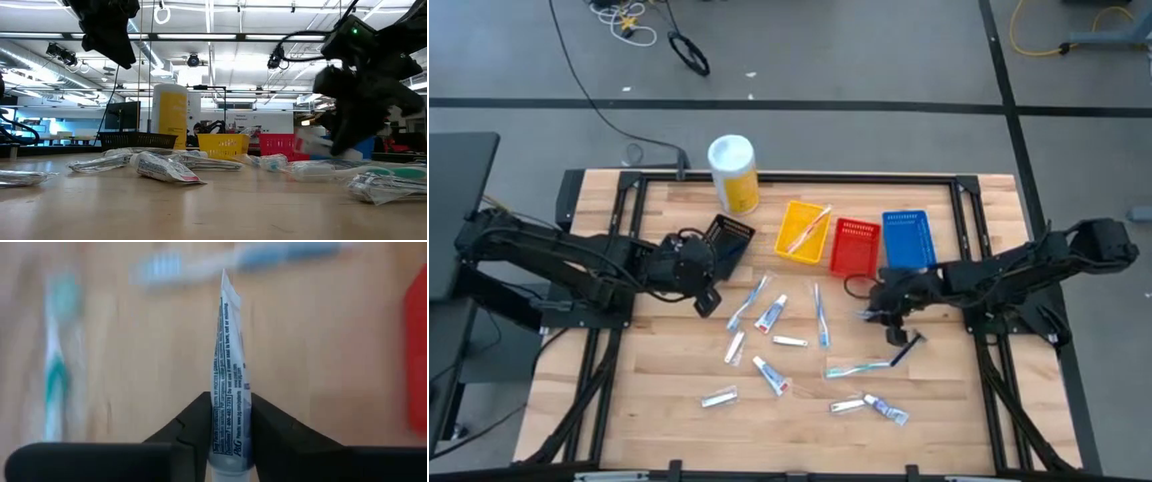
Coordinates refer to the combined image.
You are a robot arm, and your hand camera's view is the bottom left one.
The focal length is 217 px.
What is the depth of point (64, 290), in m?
0.178
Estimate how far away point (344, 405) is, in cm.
12.6
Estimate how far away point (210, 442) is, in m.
0.084
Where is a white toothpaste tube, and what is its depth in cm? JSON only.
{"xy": [228, 368], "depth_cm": 8.9}
